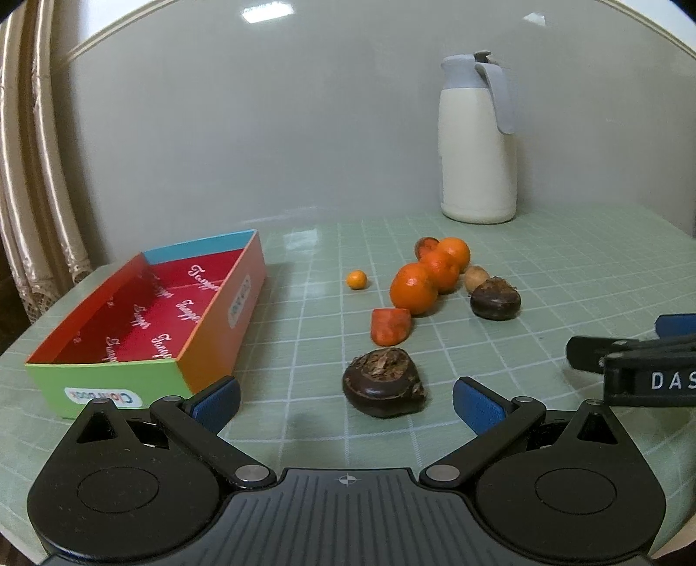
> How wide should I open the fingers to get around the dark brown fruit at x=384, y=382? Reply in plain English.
The dark brown fruit at x=384, y=382 has a width of 4.3 cm.
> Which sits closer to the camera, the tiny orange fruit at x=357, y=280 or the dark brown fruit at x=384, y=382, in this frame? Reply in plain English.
Between the tiny orange fruit at x=357, y=280 and the dark brown fruit at x=384, y=382, the one more in the foreground is the dark brown fruit.
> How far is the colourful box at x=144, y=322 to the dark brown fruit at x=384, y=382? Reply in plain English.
The real-world distance between the colourful box and the dark brown fruit at x=384, y=382 is approximately 28.5 cm.
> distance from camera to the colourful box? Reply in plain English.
The picture puts the colourful box at a depth of 31.4 cm.
